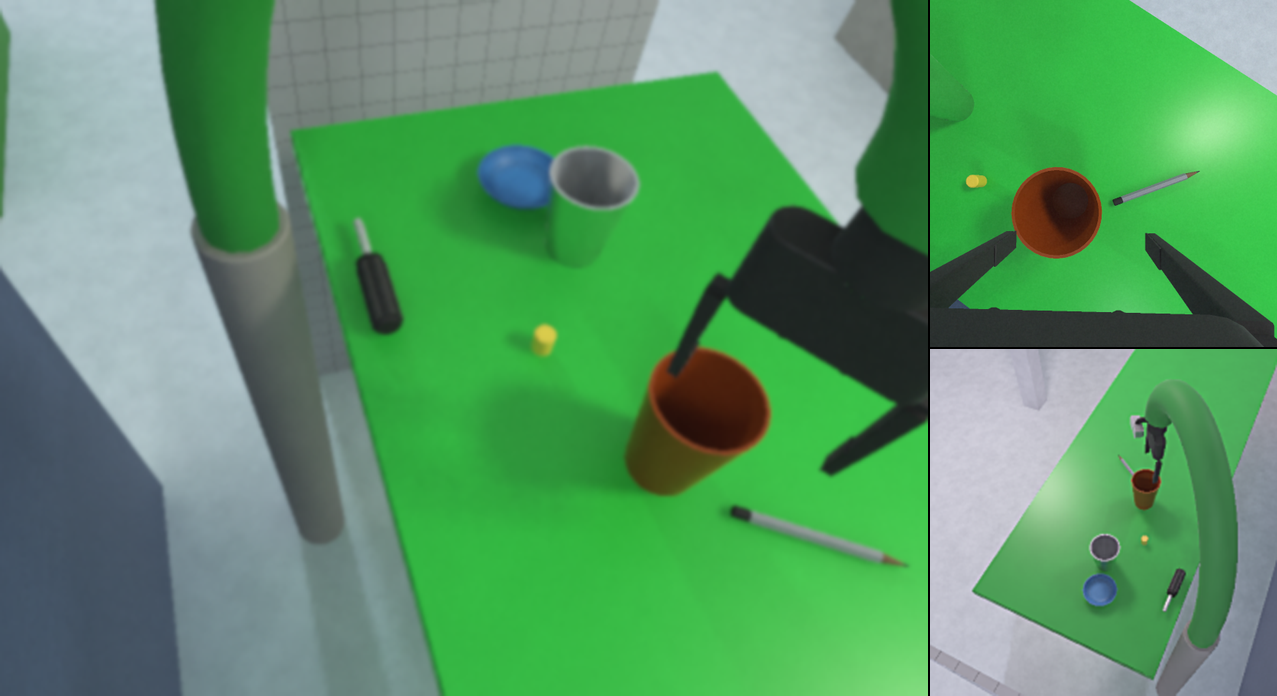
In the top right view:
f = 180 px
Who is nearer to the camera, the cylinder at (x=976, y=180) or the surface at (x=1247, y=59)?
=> The cylinder at (x=976, y=180).
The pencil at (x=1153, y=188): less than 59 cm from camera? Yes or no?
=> Yes.
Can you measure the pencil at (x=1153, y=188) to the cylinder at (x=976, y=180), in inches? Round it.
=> ~10 in.
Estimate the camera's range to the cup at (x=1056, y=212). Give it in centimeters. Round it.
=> ~27 cm.
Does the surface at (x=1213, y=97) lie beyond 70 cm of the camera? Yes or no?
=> No.
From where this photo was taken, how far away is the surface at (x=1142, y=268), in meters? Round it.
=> ~0.28 m.
